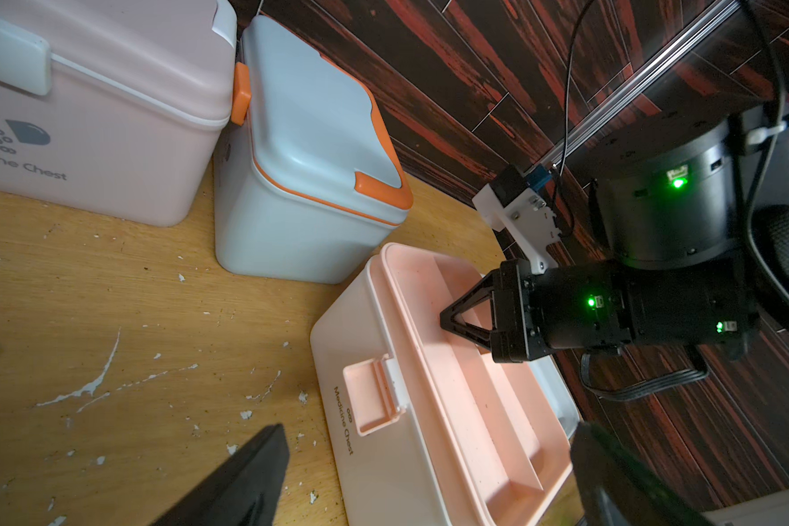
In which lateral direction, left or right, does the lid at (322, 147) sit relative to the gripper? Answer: left
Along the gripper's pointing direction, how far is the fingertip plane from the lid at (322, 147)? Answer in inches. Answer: 8.2 in from the fingertips.
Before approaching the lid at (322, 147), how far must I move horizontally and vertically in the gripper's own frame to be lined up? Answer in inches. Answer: Shift 3.4 in to the left and 2.4 in up.
